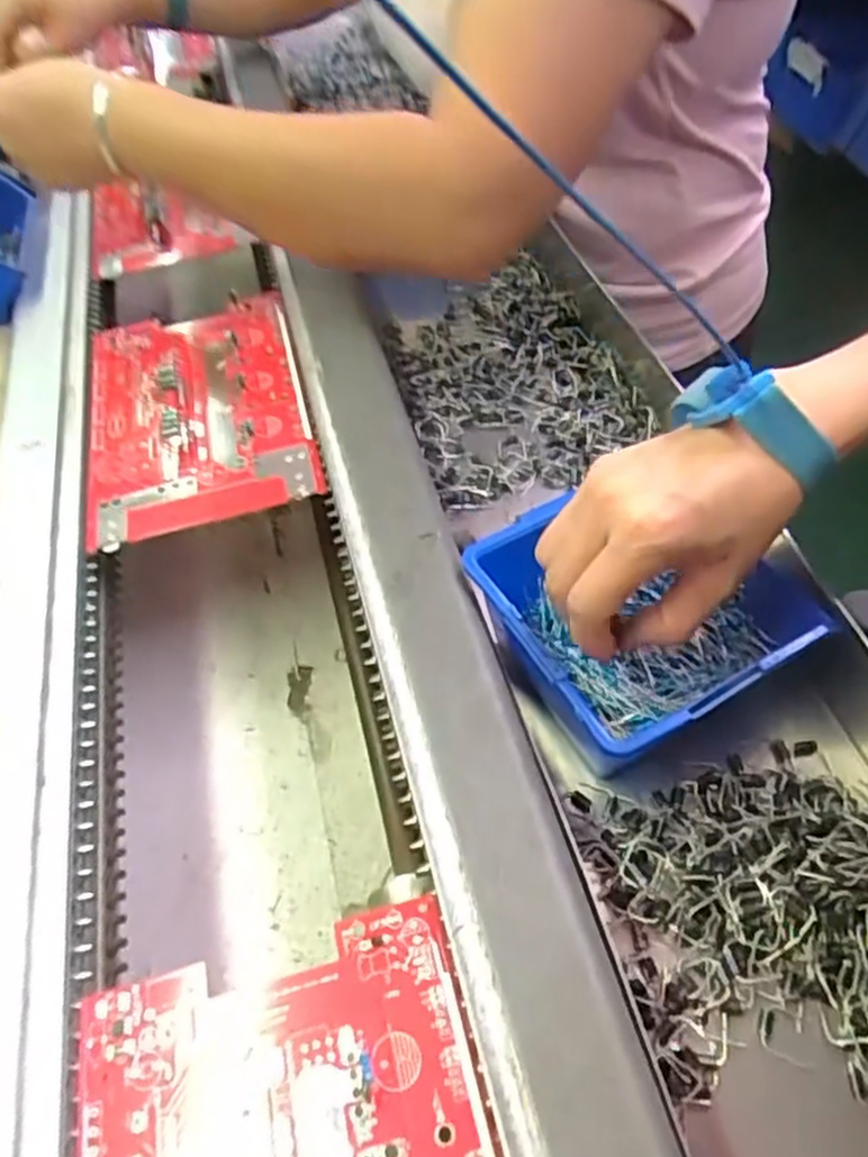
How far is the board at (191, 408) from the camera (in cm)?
47.3
